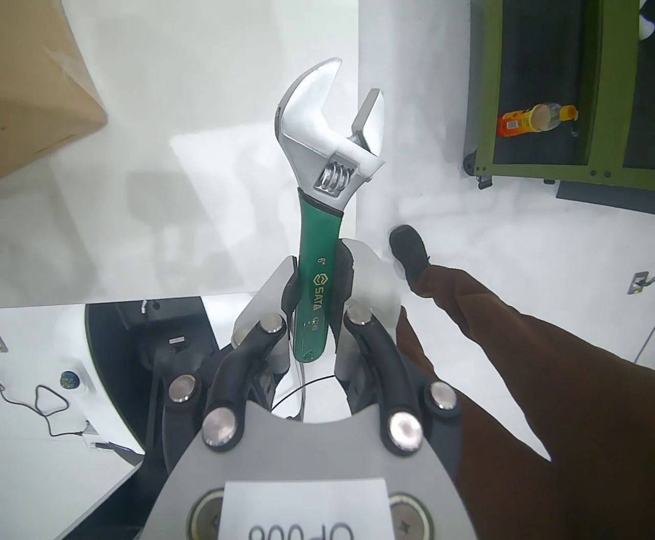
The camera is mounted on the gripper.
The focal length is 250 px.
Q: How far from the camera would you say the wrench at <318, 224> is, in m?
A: 0.105 metres
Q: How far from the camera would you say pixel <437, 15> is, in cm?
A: 65.4 centimetres
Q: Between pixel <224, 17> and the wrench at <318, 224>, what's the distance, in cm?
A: 16.8 centimetres
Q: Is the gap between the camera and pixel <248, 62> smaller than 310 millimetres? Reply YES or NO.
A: YES
